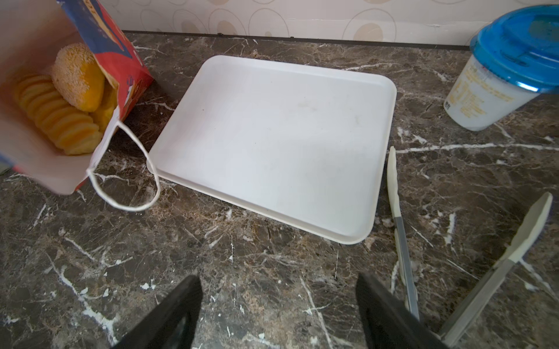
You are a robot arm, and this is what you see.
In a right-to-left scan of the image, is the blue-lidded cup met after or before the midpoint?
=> Before
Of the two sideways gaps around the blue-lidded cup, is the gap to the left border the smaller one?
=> No
